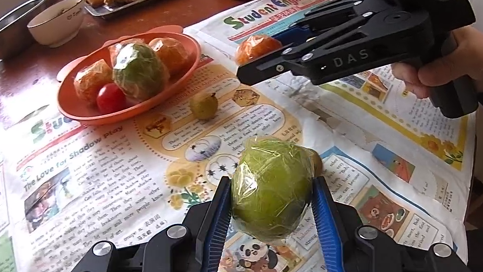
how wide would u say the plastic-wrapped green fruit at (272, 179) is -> 35 mm
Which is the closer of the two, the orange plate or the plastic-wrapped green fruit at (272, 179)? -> The plastic-wrapped green fruit
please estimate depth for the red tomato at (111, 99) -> 190 mm
